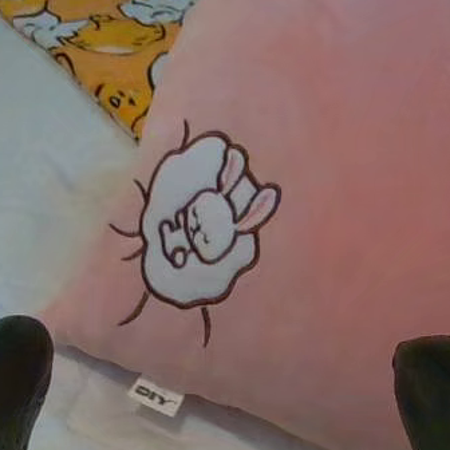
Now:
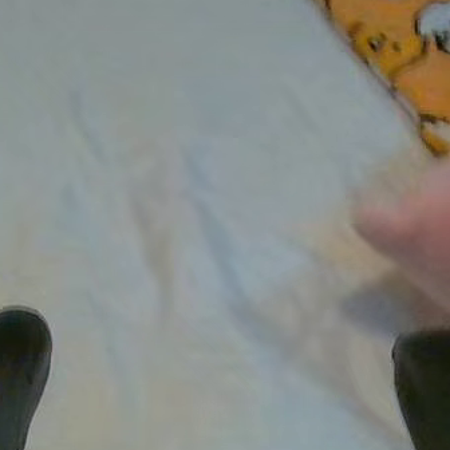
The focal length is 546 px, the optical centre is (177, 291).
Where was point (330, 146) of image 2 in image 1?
[88, 201]
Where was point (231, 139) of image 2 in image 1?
out of view
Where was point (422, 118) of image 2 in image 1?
hidden
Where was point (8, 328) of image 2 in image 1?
on the gripper
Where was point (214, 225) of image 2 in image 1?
out of view
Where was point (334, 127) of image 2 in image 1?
[90, 183]
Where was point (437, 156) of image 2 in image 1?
hidden
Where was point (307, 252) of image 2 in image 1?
hidden
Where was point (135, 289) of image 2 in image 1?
out of view
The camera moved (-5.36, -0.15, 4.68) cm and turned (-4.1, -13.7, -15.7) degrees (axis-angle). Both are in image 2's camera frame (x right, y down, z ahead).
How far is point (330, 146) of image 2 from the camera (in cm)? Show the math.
Same point in image 1: (88, 201)
Lens distortion: small
With the camera's turn undone = (88, 201) rotated by (4.1, 13.7, 15.7) degrees = (251, 158)
Shift in x = 251 - 330 = -79 px
Pixels from centre = 251 - 177 = 74 px
Depth = (focal length * move right - pixels from centre * move ahead) / shift = (546 * (-5.36) - 74 * 4.68) / (-79) = (-2926.56 - 346.32) / (-79) = -3272.88 / (-79) = 41.4 cm
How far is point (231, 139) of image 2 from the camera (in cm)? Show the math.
Same point in image 1: out of view, so can't triangulate
Depth by eye: about 41.7 cm
